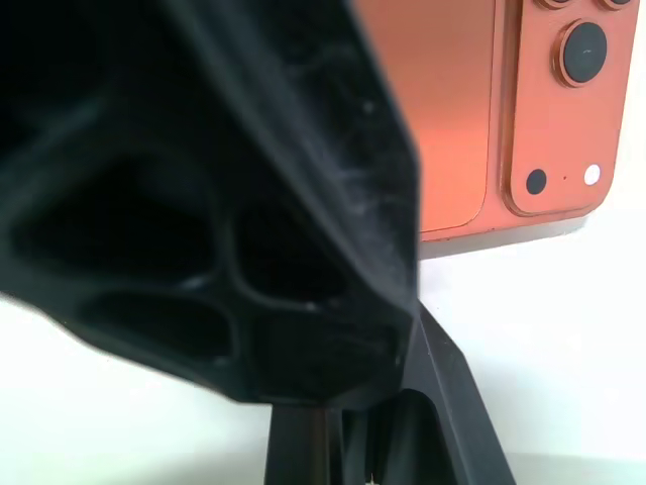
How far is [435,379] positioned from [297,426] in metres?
0.023

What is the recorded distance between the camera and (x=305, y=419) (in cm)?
6.1

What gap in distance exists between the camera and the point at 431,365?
6.5 centimetres

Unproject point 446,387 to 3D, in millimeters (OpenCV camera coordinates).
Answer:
(20, 23, 63)

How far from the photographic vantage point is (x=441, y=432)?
5.6 centimetres

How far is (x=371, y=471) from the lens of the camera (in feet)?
0.219

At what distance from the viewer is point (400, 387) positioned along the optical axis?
6.1cm

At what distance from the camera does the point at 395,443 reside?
6.3cm

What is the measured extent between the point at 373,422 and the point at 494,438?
0.018m

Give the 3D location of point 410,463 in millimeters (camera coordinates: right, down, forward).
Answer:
(14, 34, 61)

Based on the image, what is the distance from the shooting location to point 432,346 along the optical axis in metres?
0.070

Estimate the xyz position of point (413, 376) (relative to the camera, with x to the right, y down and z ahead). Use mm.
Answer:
(15, 21, 63)

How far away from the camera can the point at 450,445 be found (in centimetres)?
5.5

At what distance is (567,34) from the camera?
0.127 m
